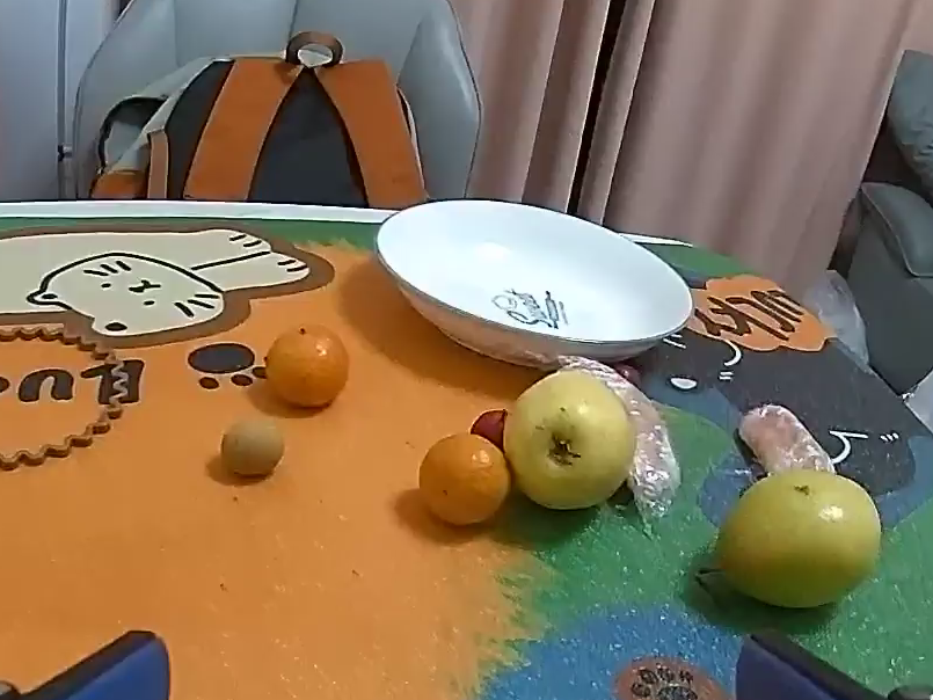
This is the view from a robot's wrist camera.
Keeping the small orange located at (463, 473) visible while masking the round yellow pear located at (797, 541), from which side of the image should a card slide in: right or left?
right
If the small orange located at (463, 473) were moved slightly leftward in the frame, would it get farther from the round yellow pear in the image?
yes
